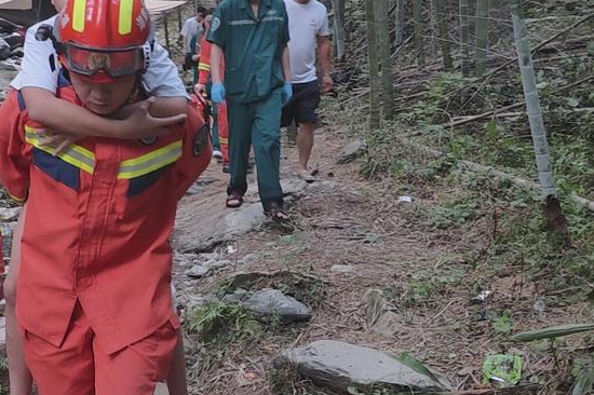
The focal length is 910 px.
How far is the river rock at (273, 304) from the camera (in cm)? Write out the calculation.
Edge pixels: (242, 301), (311, 311)
Real size: about 27.3 cm
Size in the image = sqrt((311 - 242)^2 + (311 - 301)^2) = 70 px
Depth = focal length * real size / size in the image = 910 * 27.3 / 70 = 354.9 cm
